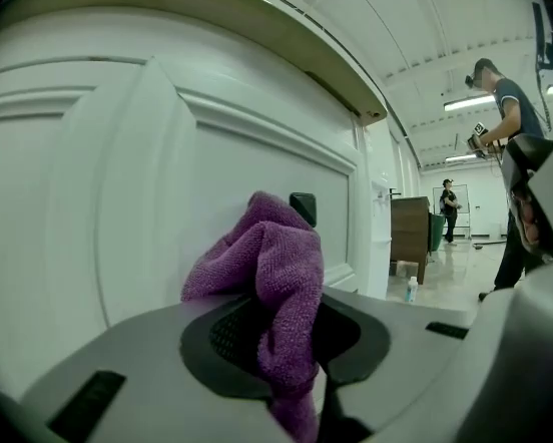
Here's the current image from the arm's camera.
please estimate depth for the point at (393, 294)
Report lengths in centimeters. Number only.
91.4
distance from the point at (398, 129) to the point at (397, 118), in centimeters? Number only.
35.8
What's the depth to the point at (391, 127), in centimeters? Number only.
240.2
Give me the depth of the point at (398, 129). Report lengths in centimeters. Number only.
251.6
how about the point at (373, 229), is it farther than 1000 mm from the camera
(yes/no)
no
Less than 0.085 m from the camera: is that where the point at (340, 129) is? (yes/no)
no
